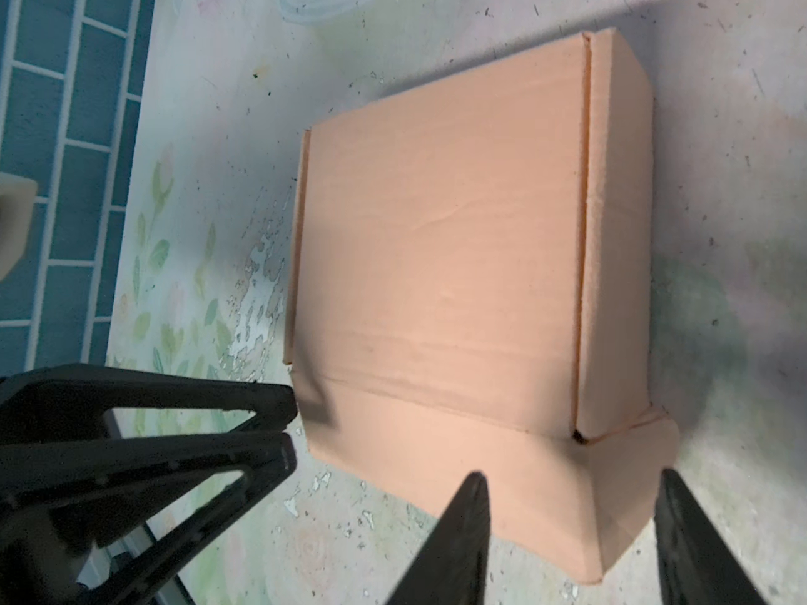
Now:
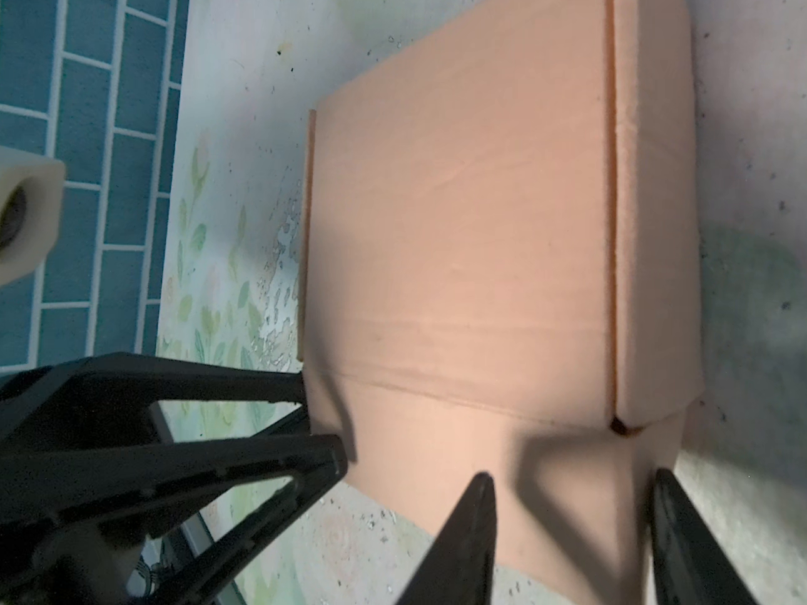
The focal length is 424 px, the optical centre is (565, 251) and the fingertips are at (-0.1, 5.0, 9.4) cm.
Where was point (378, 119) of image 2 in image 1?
[369, 156]
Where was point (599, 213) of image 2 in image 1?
[571, 266]
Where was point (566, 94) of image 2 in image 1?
[548, 164]
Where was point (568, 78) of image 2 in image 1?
[551, 151]
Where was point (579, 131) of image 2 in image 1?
[558, 196]
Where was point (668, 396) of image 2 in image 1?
[618, 414]
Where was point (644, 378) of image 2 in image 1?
[599, 399]
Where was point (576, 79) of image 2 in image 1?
[557, 153]
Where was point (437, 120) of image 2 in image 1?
[425, 163]
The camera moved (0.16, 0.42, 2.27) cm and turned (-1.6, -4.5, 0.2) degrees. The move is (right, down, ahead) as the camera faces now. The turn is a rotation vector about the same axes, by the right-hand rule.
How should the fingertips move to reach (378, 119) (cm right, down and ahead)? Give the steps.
In image 1: (369, 156)
Lens distortion: small
Corrected for the turn = (369, 156) rotated by (1.6, 4.5, -0.2) degrees = (407, 147)
Parallax in x = 407 - 378 = 29 px
Pixels from centre = 407 - 565 = -158 px
Depth = (focal length * move right - pixels from centre * move ahead) / parallax = (424 * 0.16 - (-158) * 2.27) / 29 = (67.84 - (-358.66)) / 29 = 426.5 / 29 = 14.7 cm
Right of the camera ~ -6.5 cm
Down from the camera ~ -4.3 cm
From the fingertips = (right, down, depth) - fingertips = (-6.5, -4.3, 14.7) - (-0.1, 5.0, 9.4) = (-6.4, -9.3, 5.3) cm
Would closing now pinch that exact spot? no
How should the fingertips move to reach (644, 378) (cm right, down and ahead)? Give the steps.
In image 1: (599, 399)
Lens distortion: small
Corrected for the turn = (599, 399) rotated by (1.6, 4.5, -0.2) degrees = (633, 387)
Parallax in x = 633 - 644 = -11 px
Pixels from centre = 633 - 565 = 68 px
Depth = (focal length * move right - pixels from centre * move ahead) / parallax = (424 * 0.16 - 68 * 2.27) / (-11) = (67.84 - 154.36) / (-11) = -86.52 / (-11) = 7.9 cm
Right of the camera ~ 1.5 cm
Down from the camera ~ 2.2 cm
From the fingertips = (right, down, depth) - fingertips = (1.5, 2.2, 7.9) - (-0.1, 5.0, 9.4) = (1.6, -2.8, -1.5) cm
Would closing now pinch that exact spot? no
